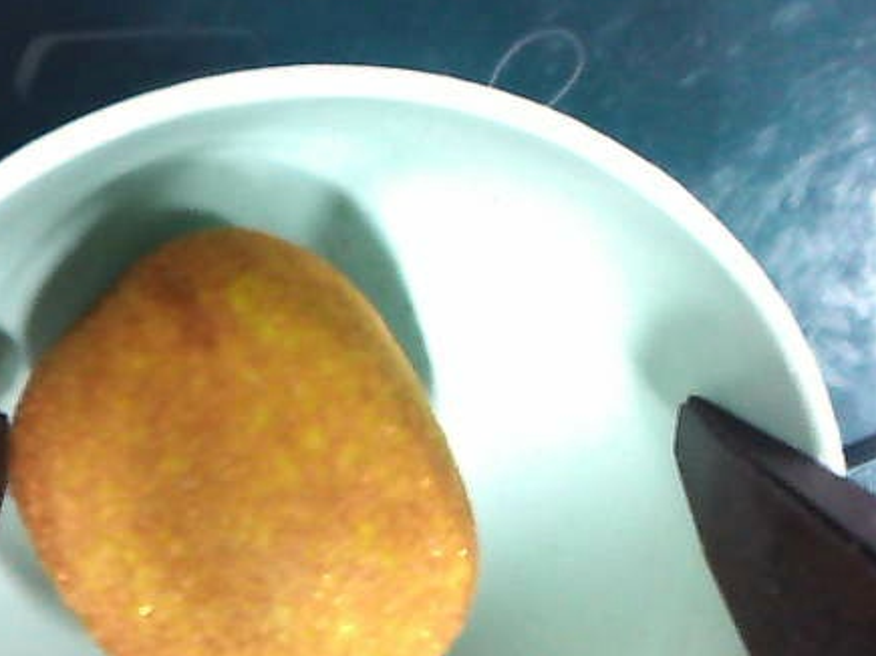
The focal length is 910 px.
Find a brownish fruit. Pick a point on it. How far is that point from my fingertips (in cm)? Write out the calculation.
Where the fingertips would meet: at (354, 427), depth ≈ 12.3 cm
Brownish fruit: at (240, 494), depth ≈ 11.0 cm
Ahead = object depth - fingertip depth = 11.0 - 12.3 = -1.3 cm
Right of the fingertips ≈ -1.4 cm
Down from the fingertips ≈ 0.5 cm
Straight-line distance = √(ahead² + right² + down²) = √((-1.3)² + (-1.4)² + 0.5²) = 2.0 cm
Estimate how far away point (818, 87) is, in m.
0.17
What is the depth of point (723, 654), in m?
0.12
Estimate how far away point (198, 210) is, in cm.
13.7
